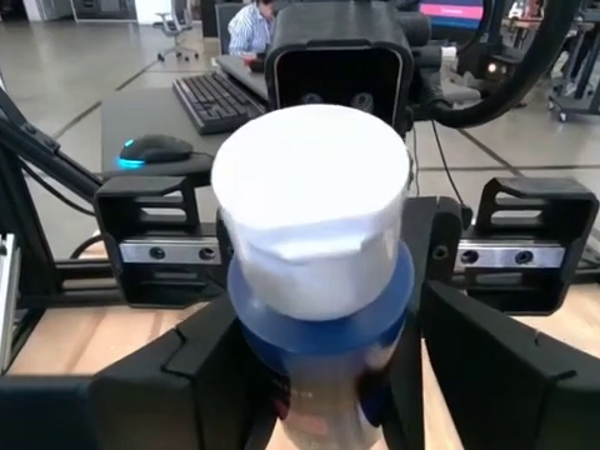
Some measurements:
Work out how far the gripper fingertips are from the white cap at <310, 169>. ~57 millimeters
